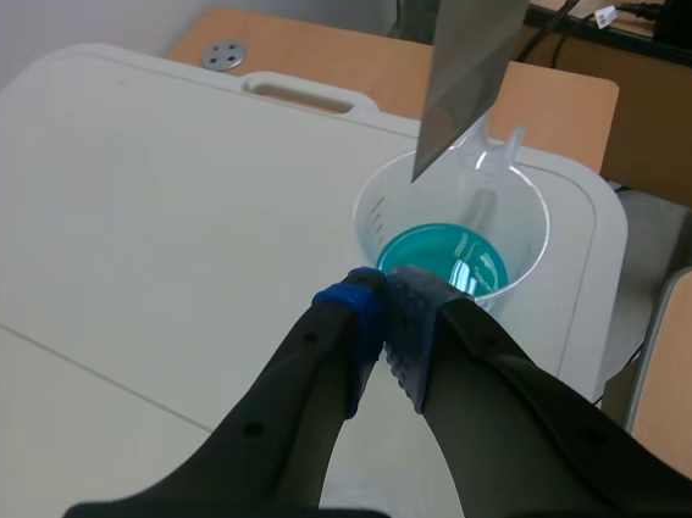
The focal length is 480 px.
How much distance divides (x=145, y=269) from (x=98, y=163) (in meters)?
0.12

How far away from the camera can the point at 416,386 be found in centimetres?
9.9

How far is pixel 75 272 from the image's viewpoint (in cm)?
35.1

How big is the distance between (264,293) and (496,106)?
0.52m

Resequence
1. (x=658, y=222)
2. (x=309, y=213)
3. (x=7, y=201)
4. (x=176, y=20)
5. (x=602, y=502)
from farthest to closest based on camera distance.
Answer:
(x=658, y=222) > (x=176, y=20) > (x=7, y=201) > (x=309, y=213) > (x=602, y=502)

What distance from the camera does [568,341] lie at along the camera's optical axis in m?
0.29

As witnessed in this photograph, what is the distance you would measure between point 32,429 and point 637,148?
1047mm

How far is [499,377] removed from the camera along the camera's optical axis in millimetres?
71

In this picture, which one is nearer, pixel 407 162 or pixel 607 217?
pixel 407 162

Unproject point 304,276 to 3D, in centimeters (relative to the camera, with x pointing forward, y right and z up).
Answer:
(33.2, -2.9, -1.2)

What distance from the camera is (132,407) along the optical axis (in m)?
0.29

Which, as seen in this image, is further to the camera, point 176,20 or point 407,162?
point 176,20

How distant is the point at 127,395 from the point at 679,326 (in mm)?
526

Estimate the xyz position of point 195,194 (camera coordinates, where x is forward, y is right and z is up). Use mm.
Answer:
(379, -118, 51)

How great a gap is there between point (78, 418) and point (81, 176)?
20.8 cm

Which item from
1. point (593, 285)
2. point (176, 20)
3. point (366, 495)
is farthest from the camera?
point (176, 20)

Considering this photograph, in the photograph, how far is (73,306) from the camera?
336 millimetres

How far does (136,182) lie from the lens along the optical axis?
1.282 feet

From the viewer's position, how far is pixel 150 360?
1.015ft

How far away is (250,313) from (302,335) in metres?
0.24

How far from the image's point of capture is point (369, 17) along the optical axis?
4.897ft

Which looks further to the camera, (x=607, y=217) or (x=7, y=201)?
(x=7, y=201)

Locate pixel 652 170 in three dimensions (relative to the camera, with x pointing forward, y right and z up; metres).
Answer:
(0.964, 0.614, 0.179)
